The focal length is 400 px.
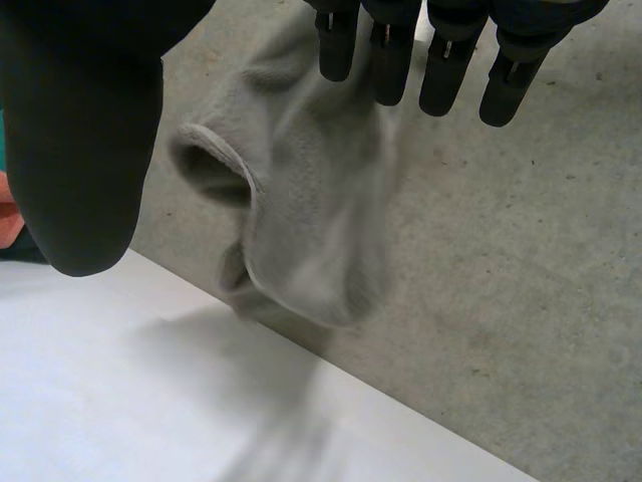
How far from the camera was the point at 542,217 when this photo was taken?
609 mm

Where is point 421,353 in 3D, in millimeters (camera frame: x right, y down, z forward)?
(174, 194, 660)

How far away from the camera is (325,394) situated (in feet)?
1.89

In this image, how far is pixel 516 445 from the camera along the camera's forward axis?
0.63 meters

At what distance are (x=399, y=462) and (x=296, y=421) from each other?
0.466 ft

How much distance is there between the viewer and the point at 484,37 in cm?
62.4

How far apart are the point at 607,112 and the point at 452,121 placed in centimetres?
22.0

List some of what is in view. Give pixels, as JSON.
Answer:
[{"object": "garment", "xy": [302, 211]}]

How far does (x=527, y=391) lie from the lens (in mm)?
620

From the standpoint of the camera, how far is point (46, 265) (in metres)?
0.57

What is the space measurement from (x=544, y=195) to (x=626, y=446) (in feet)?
1.29

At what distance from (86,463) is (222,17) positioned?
2.391 ft

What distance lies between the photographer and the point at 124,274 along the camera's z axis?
2.180ft

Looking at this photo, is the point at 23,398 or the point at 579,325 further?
the point at 579,325

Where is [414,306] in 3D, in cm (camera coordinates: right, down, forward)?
(16.2, 11.5, 66.1)

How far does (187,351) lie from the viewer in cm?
51.7

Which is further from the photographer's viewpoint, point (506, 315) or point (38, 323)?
point (506, 315)

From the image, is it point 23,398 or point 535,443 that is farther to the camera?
point 535,443
